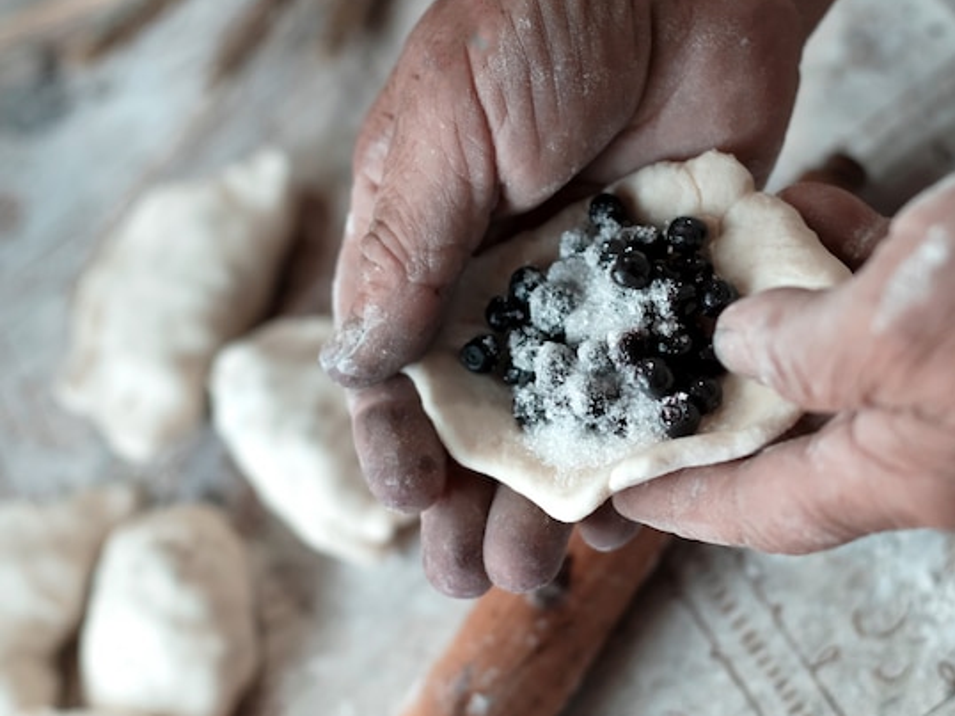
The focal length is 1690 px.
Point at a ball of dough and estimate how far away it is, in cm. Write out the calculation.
Pixel: (173, 301)
Endpoints: (98, 425), (265, 151)
Span in pixels = √((265 − 98)² + (425 − 151)²) = 321 px
Actual span ≈ 10.4 cm
Depth = focal length × actual span ÷ span in pixels = 1690 × 10.4 ÷ 321 = 54.8 cm
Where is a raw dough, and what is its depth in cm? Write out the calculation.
Pixel: (737, 258)
Endpoints: (453, 453), (797, 215)
Span in pixels = √((797 − 453)² + (453 − 215)²) = 418 px
Actual span ≈ 9.2 cm
Depth = focal length × actual span ÷ span in pixels = 1690 × 9.2 ÷ 418 = 37.2 cm
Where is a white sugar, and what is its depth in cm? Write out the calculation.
Pixel: (588, 358)
Endpoints: (576, 469), (604, 222)
Span in pixels = √((604 − 576)² + (469 − 222)²) = 249 px
Actual span ≈ 5.4 cm
Depth = focal length × actual span ÷ span in pixels = 1690 × 5.4 ÷ 249 = 36.7 cm
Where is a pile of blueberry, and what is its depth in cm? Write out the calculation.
Pixel: (609, 329)
Endpoints: (474, 372), (726, 283)
Span in pixels = √((726 − 474)² + (372 − 283)²) = 267 px
Actual span ≈ 5.8 cm
Depth = focal length × actual span ÷ span in pixels = 1690 × 5.8 ÷ 267 = 36.7 cm
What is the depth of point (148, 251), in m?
0.559
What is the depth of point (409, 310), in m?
0.371
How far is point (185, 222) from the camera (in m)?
0.560
